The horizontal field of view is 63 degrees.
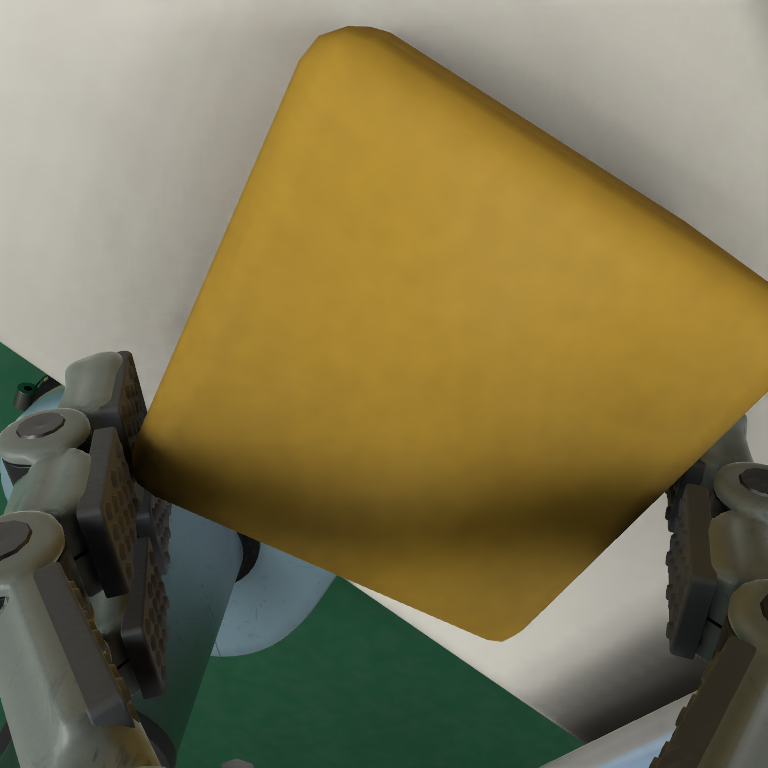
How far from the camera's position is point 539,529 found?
0.115m

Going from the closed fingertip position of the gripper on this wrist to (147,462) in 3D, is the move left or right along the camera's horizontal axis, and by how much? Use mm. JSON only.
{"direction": "left", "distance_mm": 48}

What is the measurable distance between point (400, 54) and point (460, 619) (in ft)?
0.338

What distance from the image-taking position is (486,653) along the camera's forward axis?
0.730ft

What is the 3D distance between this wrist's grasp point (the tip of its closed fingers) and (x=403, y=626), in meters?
1.265

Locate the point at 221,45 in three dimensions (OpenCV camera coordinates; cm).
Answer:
(-3.4, -7.1, 13.2)

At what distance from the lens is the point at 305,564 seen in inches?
34.37

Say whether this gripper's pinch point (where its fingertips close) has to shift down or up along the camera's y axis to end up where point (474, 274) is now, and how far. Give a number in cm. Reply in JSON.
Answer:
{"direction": "up", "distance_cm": 2.7}

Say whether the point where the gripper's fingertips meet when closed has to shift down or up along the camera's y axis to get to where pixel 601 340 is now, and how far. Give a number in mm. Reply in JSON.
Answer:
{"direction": "up", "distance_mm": 18}

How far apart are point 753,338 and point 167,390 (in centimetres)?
9.4

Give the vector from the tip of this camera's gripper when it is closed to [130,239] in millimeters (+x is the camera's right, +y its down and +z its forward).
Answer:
(-67, -46, 8)

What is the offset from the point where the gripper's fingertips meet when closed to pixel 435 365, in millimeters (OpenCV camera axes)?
(3, -14, -46)

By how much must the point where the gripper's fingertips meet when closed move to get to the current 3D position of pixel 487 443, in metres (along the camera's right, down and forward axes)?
(0.012, -0.001, -0.040)

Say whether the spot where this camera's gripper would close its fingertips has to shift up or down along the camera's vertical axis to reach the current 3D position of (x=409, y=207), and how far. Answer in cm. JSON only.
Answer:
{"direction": "up", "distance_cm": 3.6}

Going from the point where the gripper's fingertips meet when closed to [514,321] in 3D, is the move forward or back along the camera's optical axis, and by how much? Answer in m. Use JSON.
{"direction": "back", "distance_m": 0.051}

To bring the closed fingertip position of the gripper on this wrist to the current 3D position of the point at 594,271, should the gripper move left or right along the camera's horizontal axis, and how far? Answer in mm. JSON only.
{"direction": "right", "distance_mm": 25}

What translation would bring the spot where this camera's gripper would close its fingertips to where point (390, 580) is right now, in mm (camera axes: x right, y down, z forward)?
(-4, 28, -22)

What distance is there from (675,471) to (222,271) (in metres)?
0.082

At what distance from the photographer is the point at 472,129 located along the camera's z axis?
83 millimetres

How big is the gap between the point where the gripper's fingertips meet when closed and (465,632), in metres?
0.107
